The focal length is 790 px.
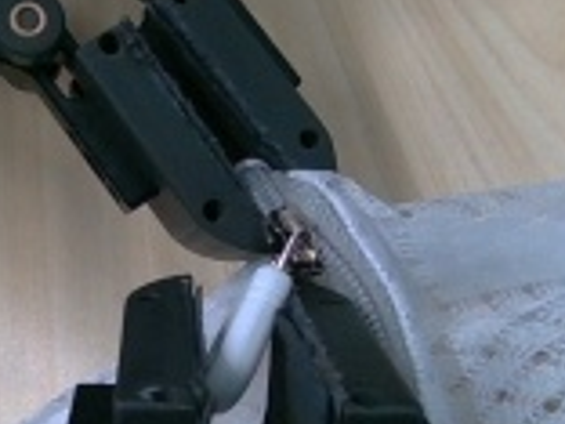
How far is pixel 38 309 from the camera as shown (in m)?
0.176

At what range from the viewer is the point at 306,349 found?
0.081 metres

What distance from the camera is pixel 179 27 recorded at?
0.112 metres

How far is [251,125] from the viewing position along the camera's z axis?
113 millimetres

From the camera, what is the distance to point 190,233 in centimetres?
11.5

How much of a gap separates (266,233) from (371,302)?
16 mm

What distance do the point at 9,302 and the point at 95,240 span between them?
25 mm

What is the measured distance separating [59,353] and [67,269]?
2.2 cm

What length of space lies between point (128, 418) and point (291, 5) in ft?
0.582

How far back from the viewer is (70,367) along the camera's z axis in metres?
0.166

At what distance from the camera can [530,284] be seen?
15.2cm

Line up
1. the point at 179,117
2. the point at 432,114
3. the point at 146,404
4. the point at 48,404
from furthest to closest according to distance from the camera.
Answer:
the point at 432,114, the point at 48,404, the point at 179,117, the point at 146,404

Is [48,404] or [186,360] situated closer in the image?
[186,360]

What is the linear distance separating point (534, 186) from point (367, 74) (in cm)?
5.6

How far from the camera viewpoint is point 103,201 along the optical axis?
19.3 cm

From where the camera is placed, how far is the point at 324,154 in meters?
0.113

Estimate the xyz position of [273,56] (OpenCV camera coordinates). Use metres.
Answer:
(-0.002, -0.023, 0.119)

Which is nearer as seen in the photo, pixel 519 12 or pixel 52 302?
pixel 52 302

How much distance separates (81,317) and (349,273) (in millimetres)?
96

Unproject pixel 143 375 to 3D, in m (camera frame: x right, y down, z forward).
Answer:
(-0.013, 0.015, 0.072)

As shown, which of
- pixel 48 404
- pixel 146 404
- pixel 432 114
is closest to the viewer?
pixel 146 404

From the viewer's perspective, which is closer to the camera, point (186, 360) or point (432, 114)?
point (186, 360)

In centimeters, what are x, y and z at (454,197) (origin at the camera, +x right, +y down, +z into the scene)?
(3.4, -0.3, 17.0)
